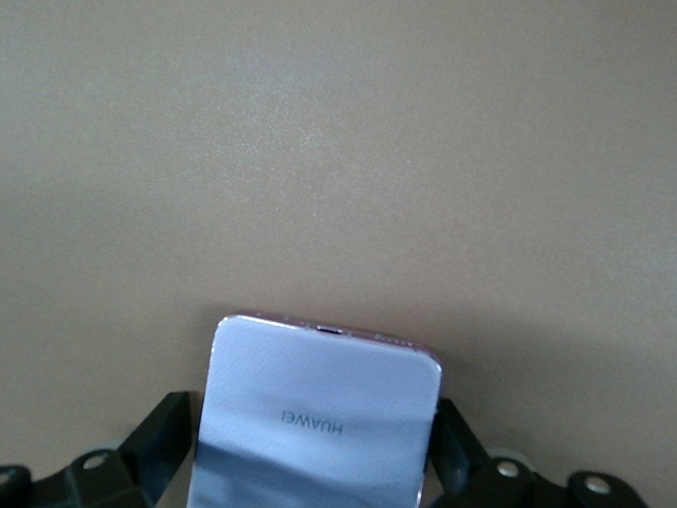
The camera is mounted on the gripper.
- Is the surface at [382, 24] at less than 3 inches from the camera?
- Nope.
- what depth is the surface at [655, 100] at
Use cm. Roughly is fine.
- 14 centimetres.
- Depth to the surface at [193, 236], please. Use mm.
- 148 millimetres.
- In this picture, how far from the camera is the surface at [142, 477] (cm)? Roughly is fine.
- 11 centimetres.
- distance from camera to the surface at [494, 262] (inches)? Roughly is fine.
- 6 inches.
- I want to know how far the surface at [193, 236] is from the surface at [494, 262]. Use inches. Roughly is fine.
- 4 inches.
